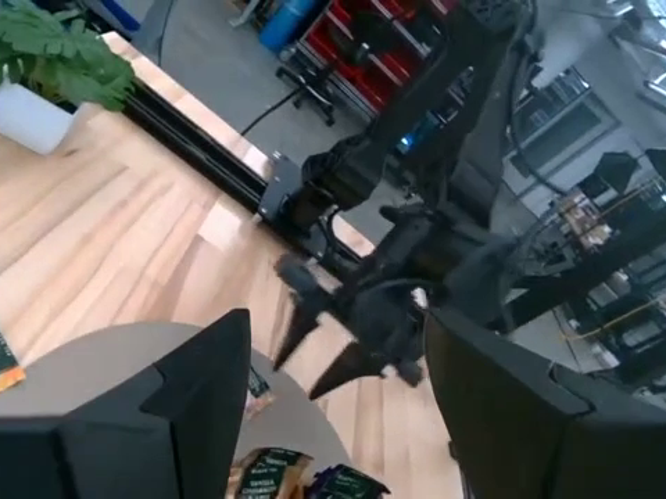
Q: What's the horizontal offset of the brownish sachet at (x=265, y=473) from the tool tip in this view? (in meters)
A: About 0.036 m to the left.
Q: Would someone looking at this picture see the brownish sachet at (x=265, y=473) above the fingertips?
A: No.
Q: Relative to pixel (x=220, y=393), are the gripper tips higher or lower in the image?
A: The gripper tips are higher in the image.
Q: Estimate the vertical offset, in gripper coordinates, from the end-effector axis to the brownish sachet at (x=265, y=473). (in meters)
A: Go 0.221 m down.
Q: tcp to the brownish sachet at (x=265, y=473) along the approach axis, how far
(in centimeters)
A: 16.8 cm or so.
